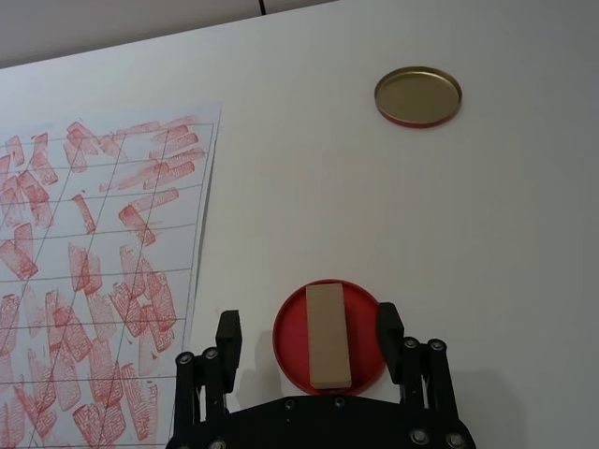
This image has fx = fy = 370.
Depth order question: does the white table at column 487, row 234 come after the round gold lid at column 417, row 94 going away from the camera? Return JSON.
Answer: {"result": false}
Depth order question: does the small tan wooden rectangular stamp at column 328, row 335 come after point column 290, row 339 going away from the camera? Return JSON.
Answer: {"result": false}
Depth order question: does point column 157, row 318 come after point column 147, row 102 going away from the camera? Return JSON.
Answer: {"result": false}
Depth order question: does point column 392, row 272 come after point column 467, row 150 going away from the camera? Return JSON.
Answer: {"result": false}
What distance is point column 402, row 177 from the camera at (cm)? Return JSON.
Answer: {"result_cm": 25.5}
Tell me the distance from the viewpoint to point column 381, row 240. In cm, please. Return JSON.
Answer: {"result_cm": 23.2}
